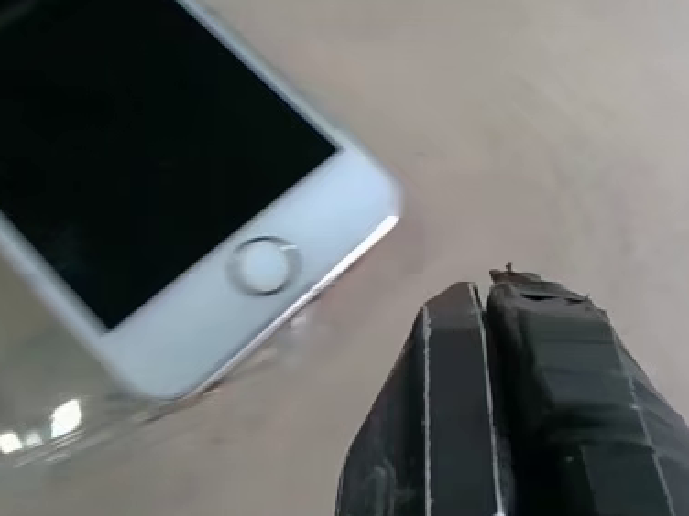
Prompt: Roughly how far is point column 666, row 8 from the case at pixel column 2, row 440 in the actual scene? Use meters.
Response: The segment joining point column 666, row 8 and the case at pixel column 2, row 440 has a length of 0.171 meters.

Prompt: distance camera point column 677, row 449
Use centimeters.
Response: Along the camera's viewing axis, point column 677, row 449 is 6.1 centimeters out.

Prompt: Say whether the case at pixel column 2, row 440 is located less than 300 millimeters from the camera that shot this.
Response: Yes

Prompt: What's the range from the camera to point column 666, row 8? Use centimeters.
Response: From the lens, point column 666, row 8 is about 17.1 centimeters away.

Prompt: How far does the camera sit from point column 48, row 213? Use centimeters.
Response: In camera coordinates, point column 48, row 213 has a depth of 12.4 centimeters.

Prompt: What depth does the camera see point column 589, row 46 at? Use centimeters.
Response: Point column 589, row 46 has a depth from the camera of 16.5 centimeters.

